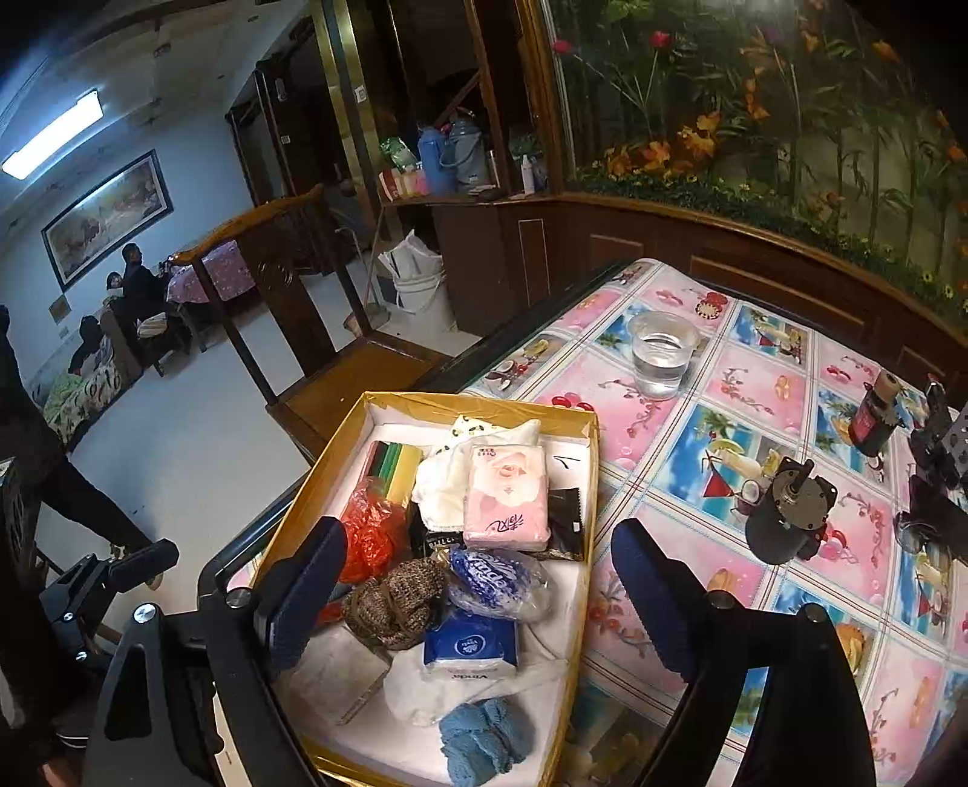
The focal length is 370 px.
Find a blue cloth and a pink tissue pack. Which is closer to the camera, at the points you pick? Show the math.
Blue cloth: pixel (485, 736), depth ≈ 14.8 cm
Pink tissue pack: pixel (506, 509), depth ≈ 24.0 cm
Depths: 14.8 < 24.0
Closer: blue cloth
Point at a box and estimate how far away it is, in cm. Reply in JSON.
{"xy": [398, 419], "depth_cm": 37.8}
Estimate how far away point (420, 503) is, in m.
0.272
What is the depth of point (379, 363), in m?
1.014
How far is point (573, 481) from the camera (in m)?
0.314
